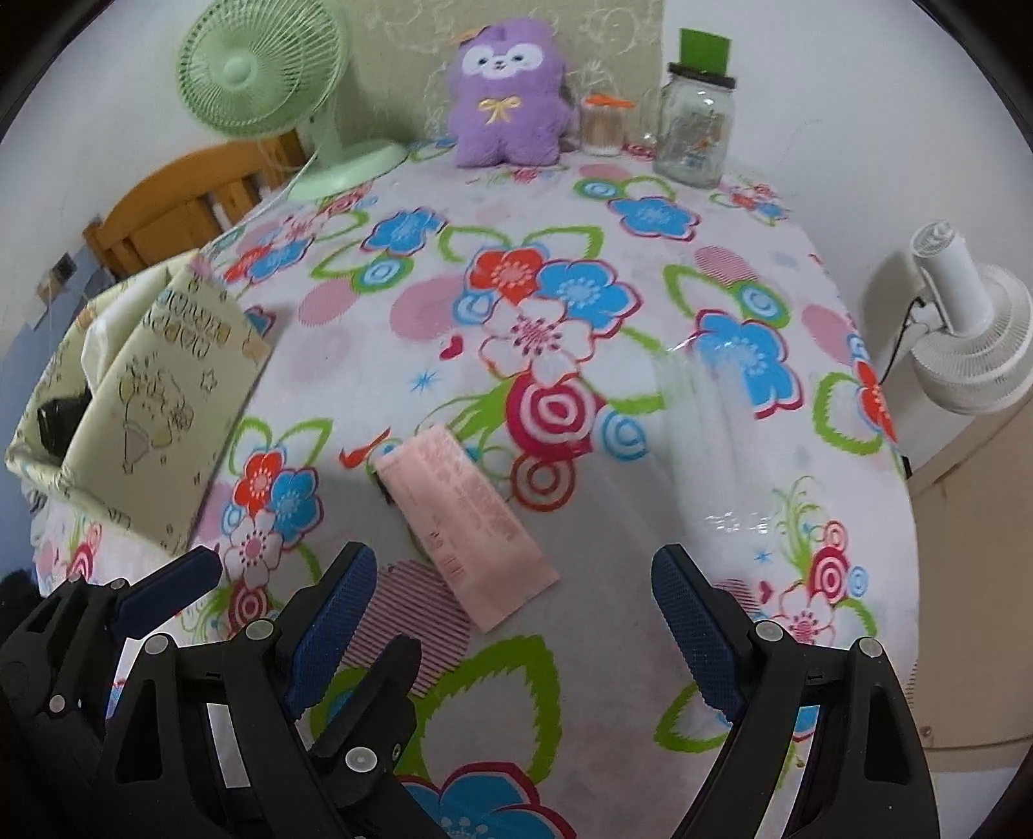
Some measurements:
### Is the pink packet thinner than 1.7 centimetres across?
no

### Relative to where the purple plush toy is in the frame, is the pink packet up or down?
down

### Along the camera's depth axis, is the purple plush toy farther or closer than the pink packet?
farther

